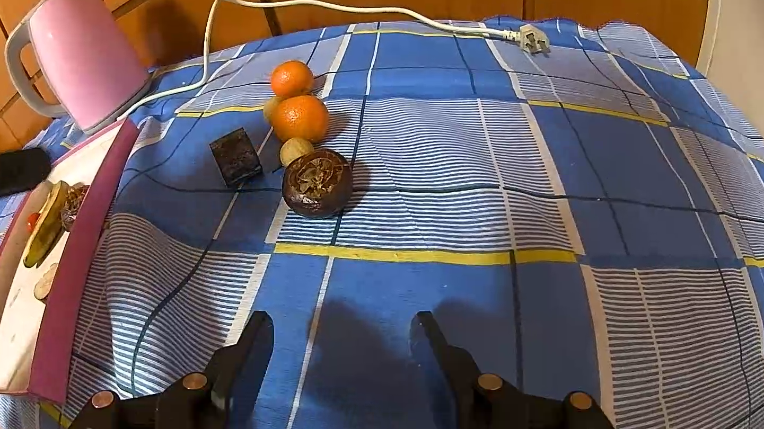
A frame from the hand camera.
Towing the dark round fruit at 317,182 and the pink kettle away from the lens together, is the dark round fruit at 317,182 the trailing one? yes
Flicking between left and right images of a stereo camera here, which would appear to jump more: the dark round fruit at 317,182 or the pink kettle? the dark round fruit
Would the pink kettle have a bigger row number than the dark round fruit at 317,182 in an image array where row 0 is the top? no
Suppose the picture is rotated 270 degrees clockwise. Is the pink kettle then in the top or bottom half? bottom
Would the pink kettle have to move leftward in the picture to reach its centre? no
